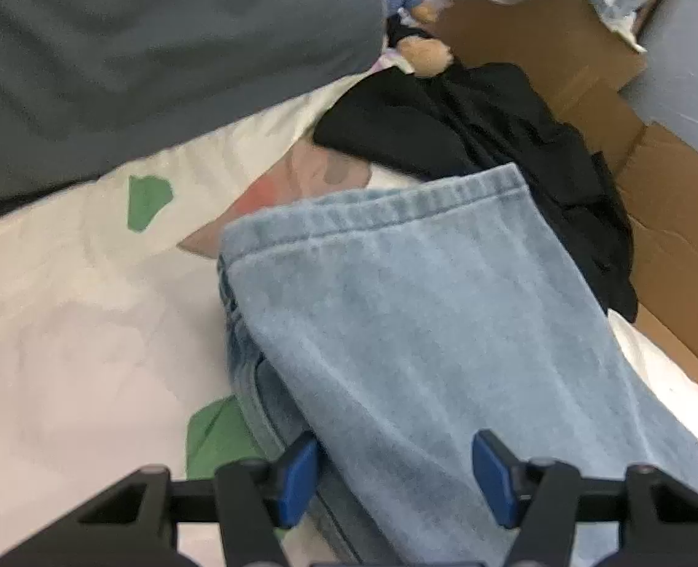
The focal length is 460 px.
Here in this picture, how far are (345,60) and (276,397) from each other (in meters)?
0.317

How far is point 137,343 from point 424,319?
14.2 cm

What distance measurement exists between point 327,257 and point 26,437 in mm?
159

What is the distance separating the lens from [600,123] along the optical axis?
1.671ft

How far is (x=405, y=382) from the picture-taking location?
0.605ft

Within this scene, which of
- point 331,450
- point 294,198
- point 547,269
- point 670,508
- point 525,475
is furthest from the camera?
point 294,198

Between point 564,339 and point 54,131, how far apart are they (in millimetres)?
342

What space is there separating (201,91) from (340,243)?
0.197 m

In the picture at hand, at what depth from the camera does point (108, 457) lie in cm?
16.6

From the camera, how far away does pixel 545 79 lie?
52.6 cm

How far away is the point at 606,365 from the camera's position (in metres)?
0.233

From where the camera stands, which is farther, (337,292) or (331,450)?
(337,292)

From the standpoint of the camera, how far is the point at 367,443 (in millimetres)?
150

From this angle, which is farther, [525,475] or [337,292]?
[337,292]

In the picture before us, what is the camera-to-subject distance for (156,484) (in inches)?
3.29

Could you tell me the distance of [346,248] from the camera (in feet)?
0.672

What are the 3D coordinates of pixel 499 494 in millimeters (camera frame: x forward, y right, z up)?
(98, 36, -50)

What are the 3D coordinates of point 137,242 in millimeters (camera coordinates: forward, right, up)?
(270, -134, 28)

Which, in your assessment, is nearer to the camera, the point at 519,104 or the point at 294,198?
the point at 294,198

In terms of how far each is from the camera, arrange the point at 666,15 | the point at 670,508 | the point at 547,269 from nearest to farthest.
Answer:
the point at 670,508
the point at 547,269
the point at 666,15

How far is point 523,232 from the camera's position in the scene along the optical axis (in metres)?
0.269

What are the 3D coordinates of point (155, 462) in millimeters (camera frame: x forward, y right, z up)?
(172, -84, -72)

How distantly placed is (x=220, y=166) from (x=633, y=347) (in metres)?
0.386
